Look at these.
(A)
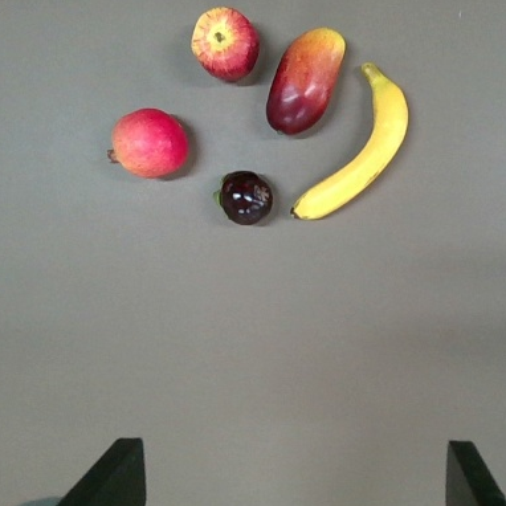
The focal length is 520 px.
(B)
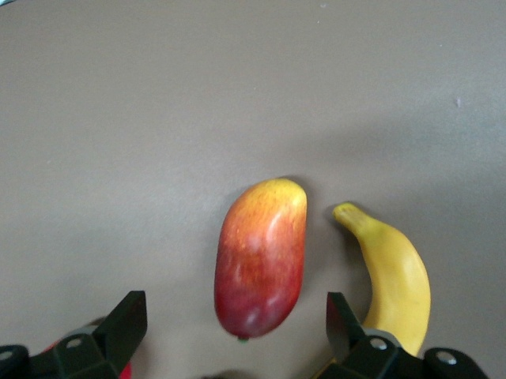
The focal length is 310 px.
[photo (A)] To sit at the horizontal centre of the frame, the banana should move left.
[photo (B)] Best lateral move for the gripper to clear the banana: left.
